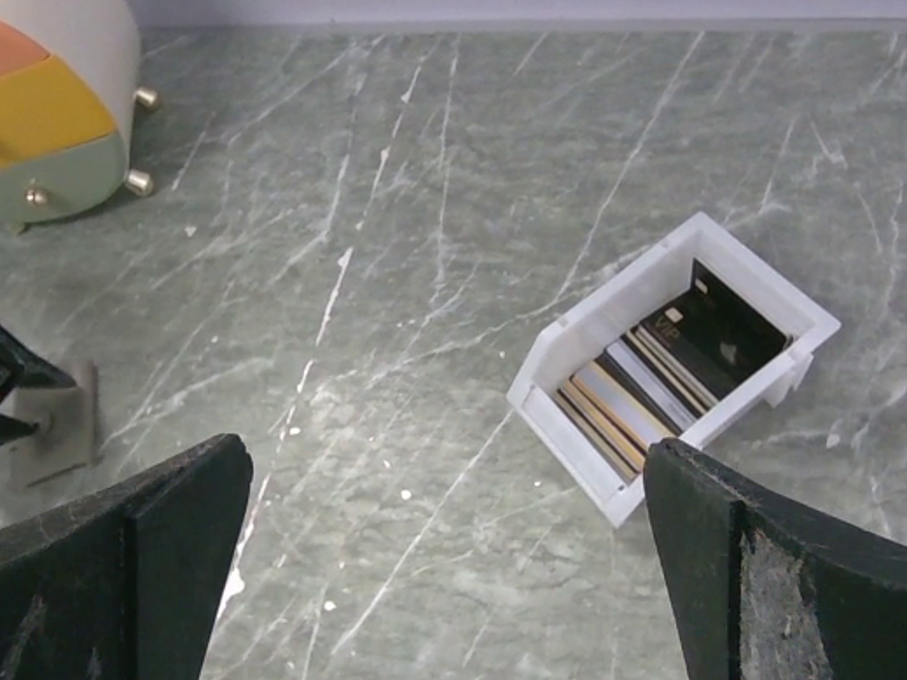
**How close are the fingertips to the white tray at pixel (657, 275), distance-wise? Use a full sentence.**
The gap between the jaw tips and the white tray at pixel (657, 275) is about 0.364m.

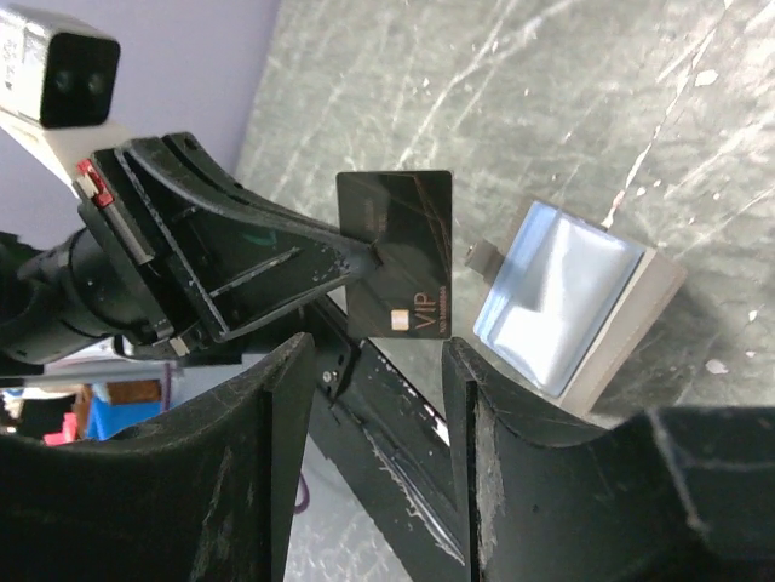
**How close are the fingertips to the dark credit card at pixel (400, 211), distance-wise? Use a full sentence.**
The gap between the jaw tips and the dark credit card at pixel (400, 211) is about 0.088m.

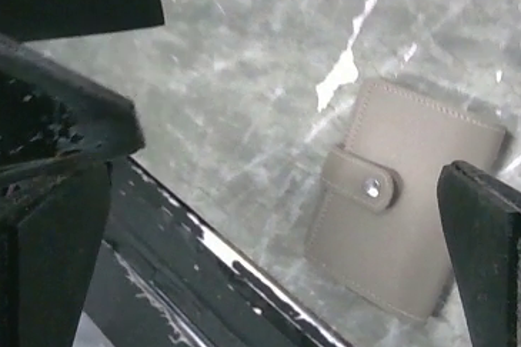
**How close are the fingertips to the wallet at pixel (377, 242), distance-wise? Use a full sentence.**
The gap between the jaw tips and the wallet at pixel (377, 242) is about 0.148m.

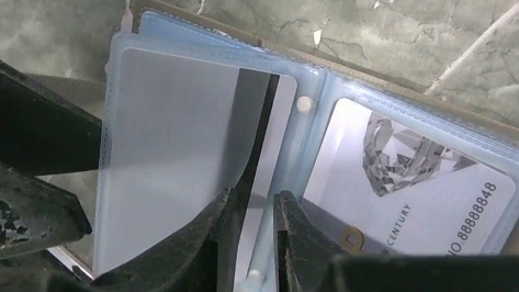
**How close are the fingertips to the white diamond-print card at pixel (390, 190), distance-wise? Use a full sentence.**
The gap between the jaw tips and the white diamond-print card at pixel (390, 190) is about 0.045m.

